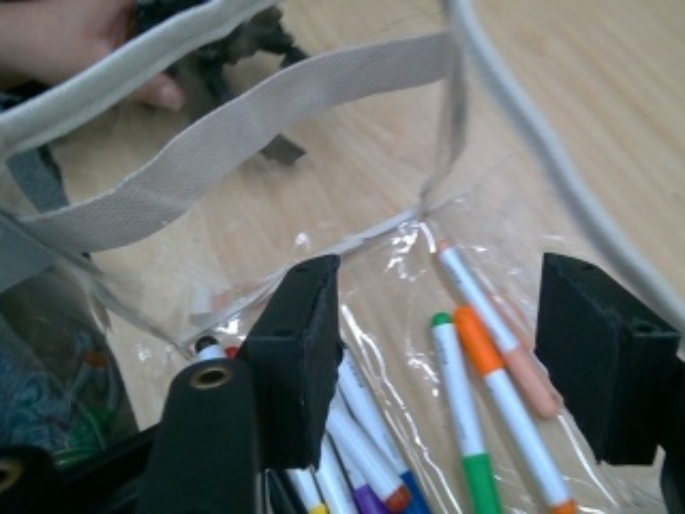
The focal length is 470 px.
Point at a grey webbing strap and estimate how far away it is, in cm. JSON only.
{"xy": [225, 133], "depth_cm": 18.9}
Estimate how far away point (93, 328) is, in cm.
35.2
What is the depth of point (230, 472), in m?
0.05
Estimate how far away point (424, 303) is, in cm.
32.0
